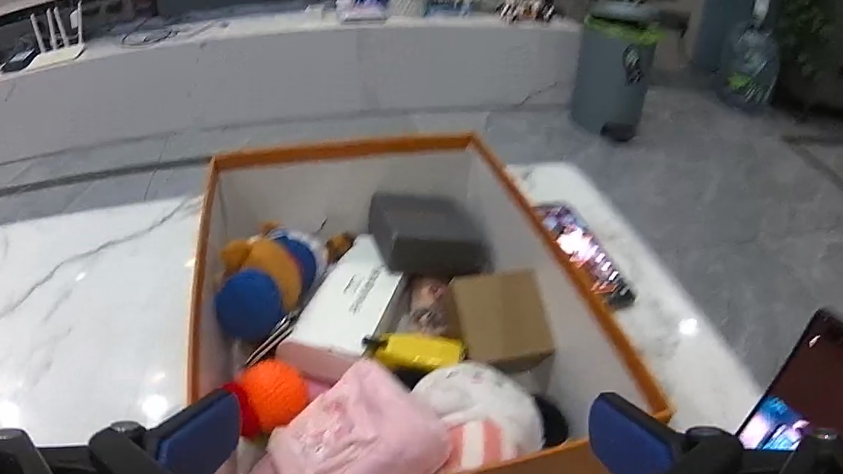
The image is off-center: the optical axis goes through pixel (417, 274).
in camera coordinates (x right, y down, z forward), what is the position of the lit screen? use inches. (7.8, 2.4, 7.8)
